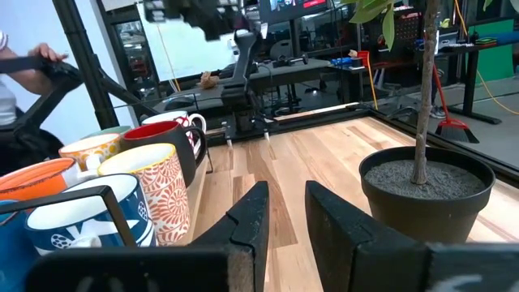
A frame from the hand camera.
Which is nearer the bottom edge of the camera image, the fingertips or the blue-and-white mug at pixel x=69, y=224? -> the blue-and-white mug at pixel x=69, y=224
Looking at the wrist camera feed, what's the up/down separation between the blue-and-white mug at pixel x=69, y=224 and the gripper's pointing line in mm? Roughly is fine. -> 58 down
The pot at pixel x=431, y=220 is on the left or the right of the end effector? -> right
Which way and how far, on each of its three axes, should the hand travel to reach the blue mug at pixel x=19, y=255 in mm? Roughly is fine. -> 189 left / 85 down / 54 forward
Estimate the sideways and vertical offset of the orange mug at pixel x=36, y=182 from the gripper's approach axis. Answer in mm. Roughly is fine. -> 258 left / 79 down
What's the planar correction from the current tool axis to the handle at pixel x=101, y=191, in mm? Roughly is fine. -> 109 left / 25 down
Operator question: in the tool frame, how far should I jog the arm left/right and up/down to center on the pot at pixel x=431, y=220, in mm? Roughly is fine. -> 138 right / 87 down
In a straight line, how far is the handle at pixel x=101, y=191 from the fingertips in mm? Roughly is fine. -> 120
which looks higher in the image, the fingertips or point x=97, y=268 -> the fingertips
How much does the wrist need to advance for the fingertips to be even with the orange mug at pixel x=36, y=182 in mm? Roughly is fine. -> 155
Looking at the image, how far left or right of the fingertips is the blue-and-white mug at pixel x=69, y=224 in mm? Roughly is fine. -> 146 left
